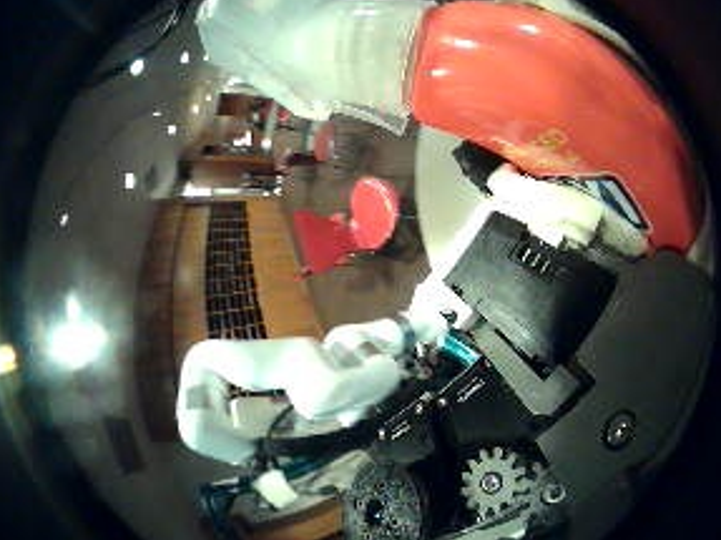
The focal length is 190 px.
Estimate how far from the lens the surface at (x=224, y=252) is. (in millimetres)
Around 3026 mm.
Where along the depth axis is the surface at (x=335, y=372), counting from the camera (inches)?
Around 9.9 in.
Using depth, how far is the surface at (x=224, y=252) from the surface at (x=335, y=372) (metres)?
Around 3.694 m.
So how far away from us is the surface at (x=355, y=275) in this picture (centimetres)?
Around 201.1 cm.
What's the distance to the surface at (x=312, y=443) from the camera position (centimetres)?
Around 18.9 cm.
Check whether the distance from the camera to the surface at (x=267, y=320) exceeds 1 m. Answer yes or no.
Yes.
